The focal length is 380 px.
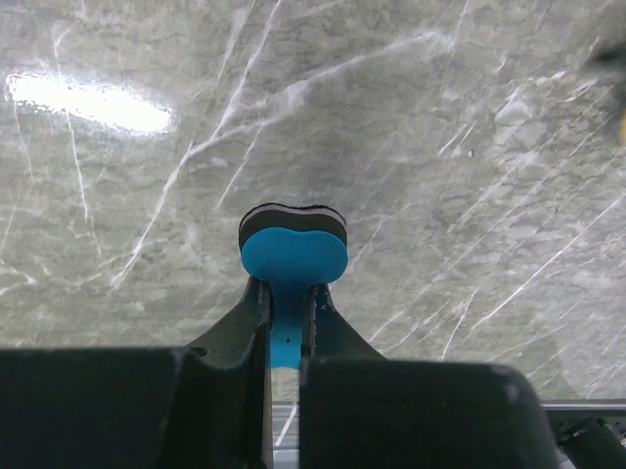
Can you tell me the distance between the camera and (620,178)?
0.928 feet

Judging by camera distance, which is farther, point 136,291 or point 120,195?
point 136,291

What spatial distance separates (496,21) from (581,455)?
20.44 inches

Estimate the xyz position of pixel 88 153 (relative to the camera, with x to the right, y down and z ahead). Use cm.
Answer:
(-11.7, -4.4, 20.0)

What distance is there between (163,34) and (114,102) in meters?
0.041

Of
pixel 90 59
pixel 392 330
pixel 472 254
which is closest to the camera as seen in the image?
pixel 90 59

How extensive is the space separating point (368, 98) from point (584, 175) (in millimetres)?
180

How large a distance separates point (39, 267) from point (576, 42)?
34.4 centimetres

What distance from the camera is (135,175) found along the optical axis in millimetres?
211

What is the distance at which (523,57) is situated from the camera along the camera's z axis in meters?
0.218

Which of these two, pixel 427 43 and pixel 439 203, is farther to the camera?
pixel 439 203

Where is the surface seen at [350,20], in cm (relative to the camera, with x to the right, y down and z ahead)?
(2.0, -10.9, 19.0)

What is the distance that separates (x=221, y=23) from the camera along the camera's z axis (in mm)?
180

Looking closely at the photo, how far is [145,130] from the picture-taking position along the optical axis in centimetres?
19.9

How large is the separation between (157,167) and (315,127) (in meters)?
0.090

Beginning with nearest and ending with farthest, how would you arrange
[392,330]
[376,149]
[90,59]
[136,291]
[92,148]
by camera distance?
[90,59], [92,148], [376,149], [136,291], [392,330]

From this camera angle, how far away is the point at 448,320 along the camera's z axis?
1.089 feet

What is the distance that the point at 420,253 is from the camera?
283mm

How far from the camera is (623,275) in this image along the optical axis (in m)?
0.347

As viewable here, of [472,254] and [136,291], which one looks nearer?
[136,291]

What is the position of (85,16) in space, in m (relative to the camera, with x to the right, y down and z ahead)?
(-0.101, -0.098, 0.168)

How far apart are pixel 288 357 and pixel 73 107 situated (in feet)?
0.522

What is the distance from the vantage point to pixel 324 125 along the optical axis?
0.711 ft
